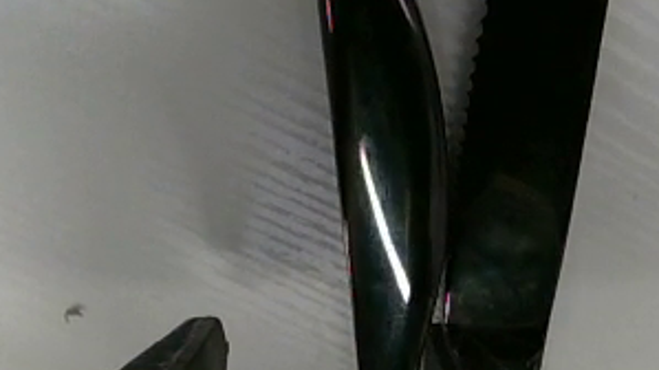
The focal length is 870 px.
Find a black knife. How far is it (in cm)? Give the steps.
Location: (560, 29)
Opposite edges: (483, 24), (600, 45)
Size in the image = √((600 − 483)² + (45 − 24)²) = 119 px
True size ≈ 1.7 cm
Depth = focal length × true size / size in the image = 870 × 1.7 / 119 = 12.4 cm
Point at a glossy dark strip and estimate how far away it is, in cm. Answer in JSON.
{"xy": [384, 205], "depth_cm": 13.5}
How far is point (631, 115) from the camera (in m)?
0.13
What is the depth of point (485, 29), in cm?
12.0
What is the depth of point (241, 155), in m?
0.14
